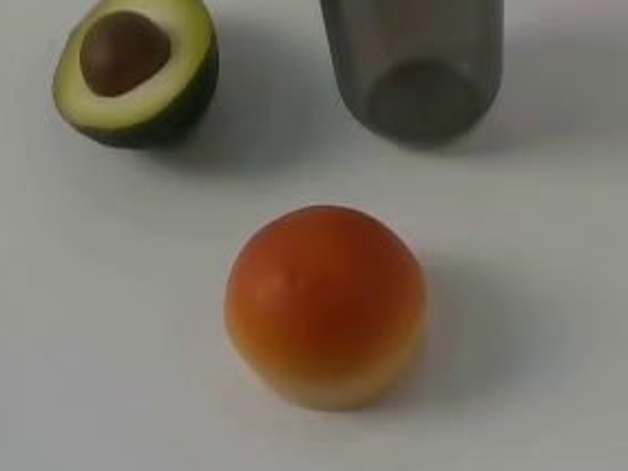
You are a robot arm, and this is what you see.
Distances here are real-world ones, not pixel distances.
Prompt: How far are point column 414, row 160 and point column 200, row 407 from each other?
Response: 13 centimeters

Prompt: From where this photo was taken, how far away is point column 200, row 407?
Response: 47 centimeters

Prompt: In this picture, how far from the camera is point column 270, row 461?
Response: 46 centimeters

Prompt: How far into the scene is point column 438, row 43, counting from the camera?
Response: 47 centimeters

Prompt: Looking at this photo, what's the depth of point column 377, row 60?
Response: 49 centimeters

Prompt: How far does point column 414, row 160 lie from the point of view of this shot?
Response: 53 centimeters

Prompt: Give me the depth of point column 458, row 23.
Response: 47 centimeters

Prompt: how far away is point column 304, row 96 from the camera in this shot
Response: 55 centimeters

